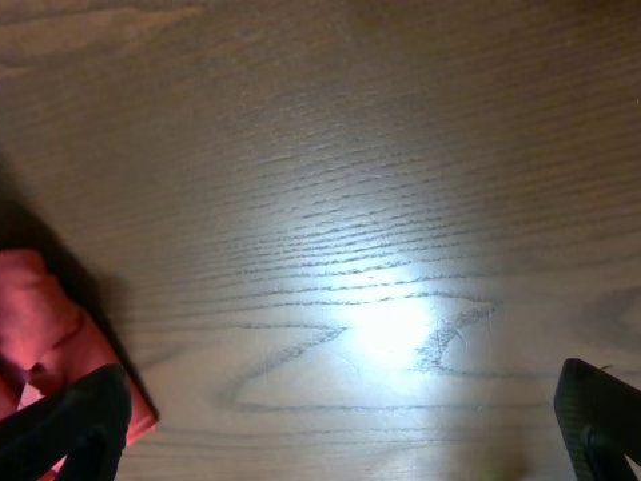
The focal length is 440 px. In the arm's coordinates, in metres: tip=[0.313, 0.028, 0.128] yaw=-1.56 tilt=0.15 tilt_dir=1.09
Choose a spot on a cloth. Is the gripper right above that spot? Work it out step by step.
Cloth: at (10, 341)
Spot straight below the gripper: (377, 211)
Gap right in the image ≈ -0.208 m
Gap up in the image ≈ -0.078 m
Image right, in the arm's axes = (cos(yaw), sin(yaw)) = (cos(-1.56), sin(-1.56)) = (0.011, -1.000)
Image up, in the arm's axes = (-sin(yaw), cos(yaw)) = (1.000, 0.011)
Move = gap right × image right + gap up × image up = -0.208 × (0.011, -1.000) + (-0.078) × (1.000, 0.011) = (-0.080, 0.207) m
New position = tip + move = (0.313, 0.028) + (-0.080, 0.207) = (0.233, 0.235) m
Length of the move = √((-0.080)² + 0.207²) = 0.222 m
Lined up (within 0.02 m)? 0.222 ≥ 0.02, so no
